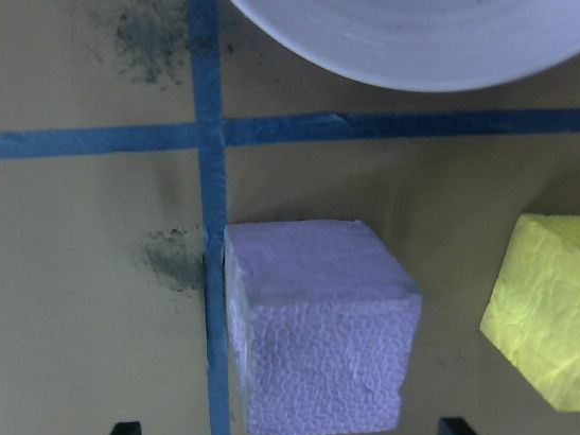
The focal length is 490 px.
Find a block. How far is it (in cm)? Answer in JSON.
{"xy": [323, 307], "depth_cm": 15.2}
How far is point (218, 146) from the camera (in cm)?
18.9
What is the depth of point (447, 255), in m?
0.222
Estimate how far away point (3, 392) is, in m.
0.229
